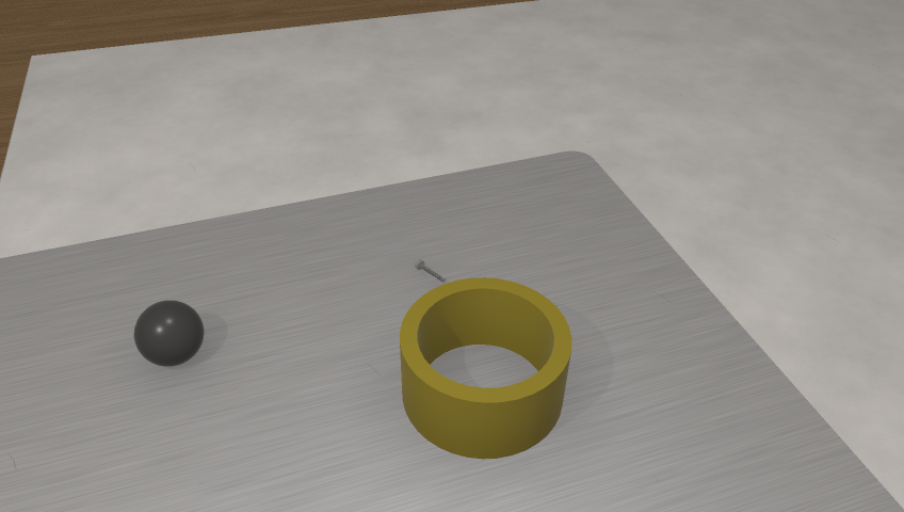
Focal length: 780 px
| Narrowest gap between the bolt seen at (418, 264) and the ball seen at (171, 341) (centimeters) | 15 cm |
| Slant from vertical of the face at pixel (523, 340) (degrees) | 0° |
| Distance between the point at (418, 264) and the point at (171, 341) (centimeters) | 17 cm |
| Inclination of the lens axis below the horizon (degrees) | 40° |
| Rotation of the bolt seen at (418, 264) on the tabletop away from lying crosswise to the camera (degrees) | 44° |
